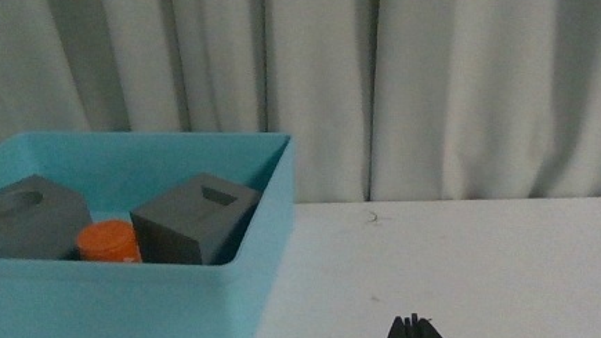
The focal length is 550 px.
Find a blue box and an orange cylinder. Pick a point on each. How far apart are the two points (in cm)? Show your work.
Blue box: at (192, 316), depth ≈ 40.9 cm
Orange cylinder: at (105, 240), depth ≈ 46.2 cm
Gap in the image plane ≈ 10.3 cm
Depth gap = 46.2 − 40.9 = 5.3 cm
Distance = √(gap in the image plane² + depth gap²) = √(10.3² + 5.3²) = 11.6 cm
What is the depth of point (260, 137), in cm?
58.2
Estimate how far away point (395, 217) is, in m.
0.625
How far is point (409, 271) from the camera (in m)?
0.540
